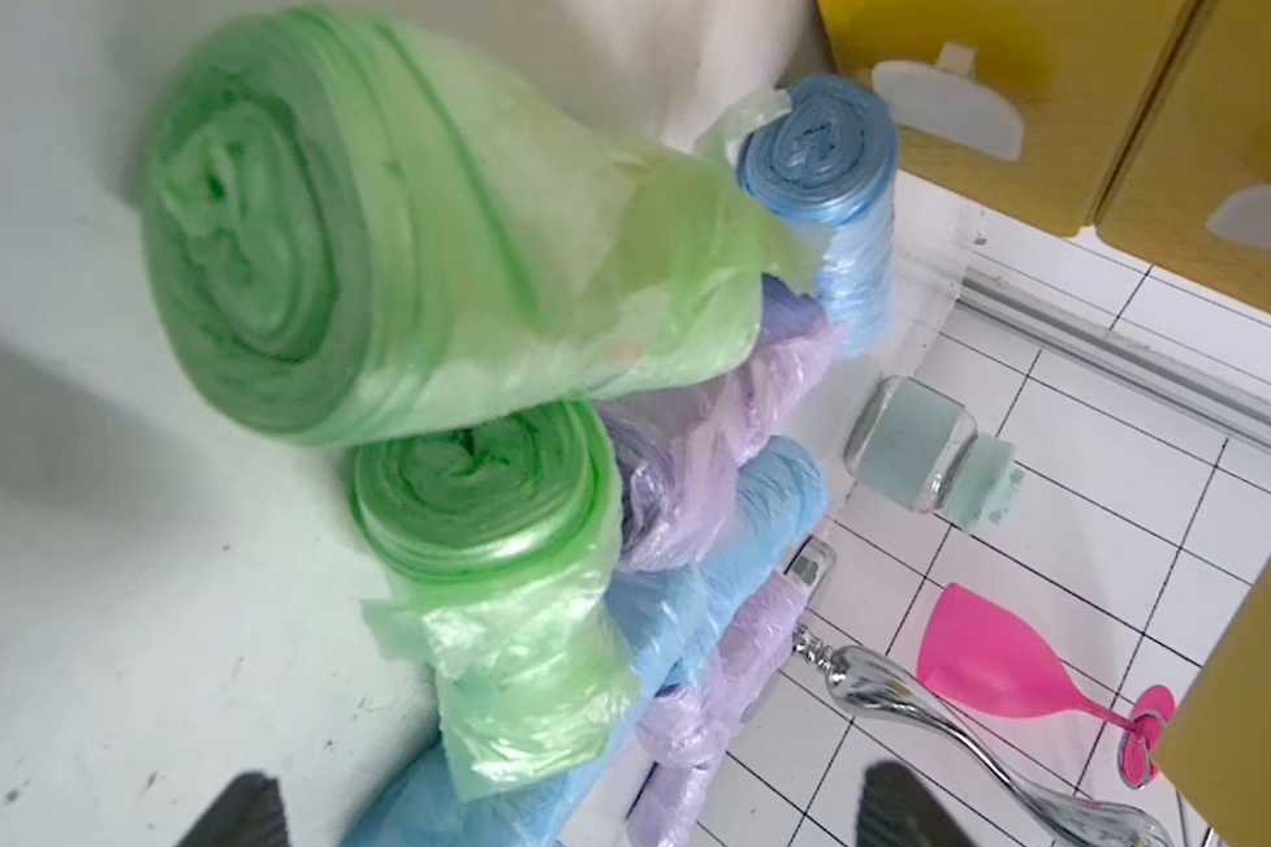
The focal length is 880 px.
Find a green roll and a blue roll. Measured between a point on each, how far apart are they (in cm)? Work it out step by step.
Green roll: pixel (488, 510), depth ≈ 12.6 cm
Blue roll: pixel (817, 168), depth ≈ 21.4 cm
Offset in the image plane ≈ 9.4 cm
Depth offset = 21.4 - 12.6 = 8.8 cm
Distance = √(offset in the image plane² + depth offset²) = √(9.4² + 8.8²) = 12.9 cm
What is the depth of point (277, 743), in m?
0.15
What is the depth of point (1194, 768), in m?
0.21
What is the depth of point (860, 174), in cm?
21.0
